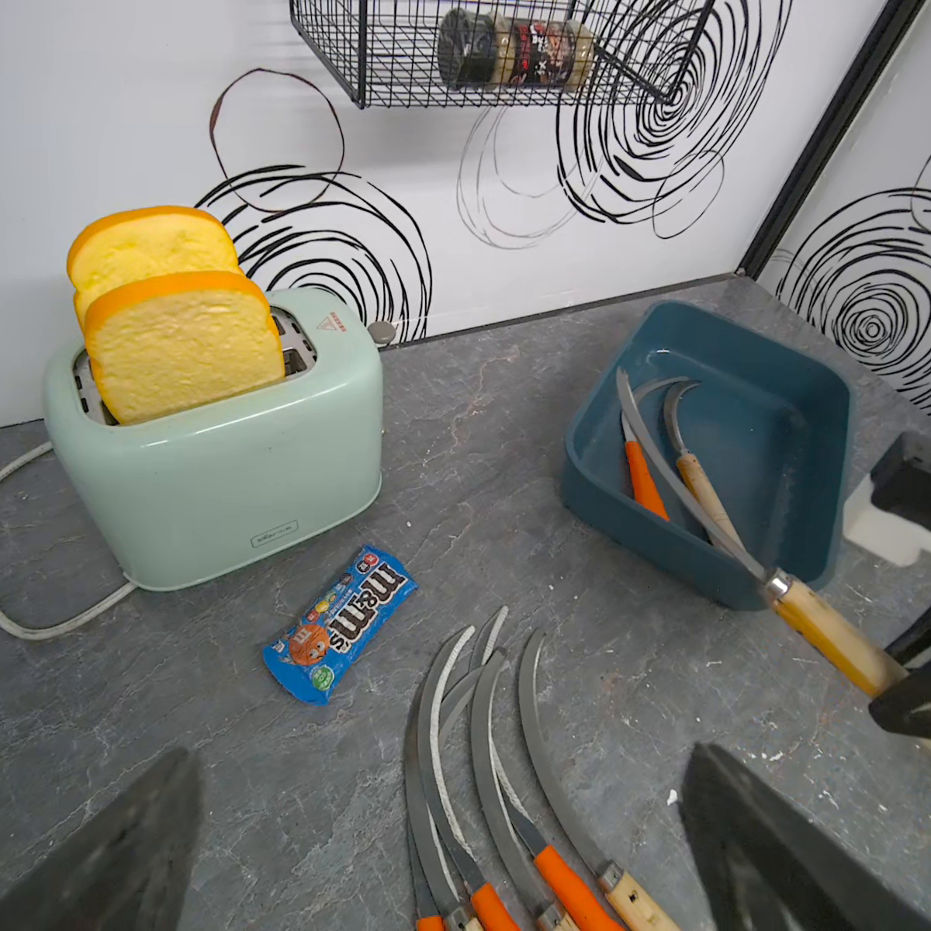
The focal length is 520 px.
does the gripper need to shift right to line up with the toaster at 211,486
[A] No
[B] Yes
A
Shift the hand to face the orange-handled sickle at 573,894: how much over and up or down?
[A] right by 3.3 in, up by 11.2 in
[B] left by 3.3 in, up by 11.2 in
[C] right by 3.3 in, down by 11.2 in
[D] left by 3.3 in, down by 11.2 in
C
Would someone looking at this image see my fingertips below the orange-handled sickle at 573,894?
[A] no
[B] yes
A
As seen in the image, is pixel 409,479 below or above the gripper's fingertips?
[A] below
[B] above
B
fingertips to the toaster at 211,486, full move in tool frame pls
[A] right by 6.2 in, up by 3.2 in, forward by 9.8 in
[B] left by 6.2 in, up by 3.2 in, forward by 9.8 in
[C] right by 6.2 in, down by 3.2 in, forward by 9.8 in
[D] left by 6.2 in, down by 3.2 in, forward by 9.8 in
D
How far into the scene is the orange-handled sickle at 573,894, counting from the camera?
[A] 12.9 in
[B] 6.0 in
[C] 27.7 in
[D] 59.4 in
A
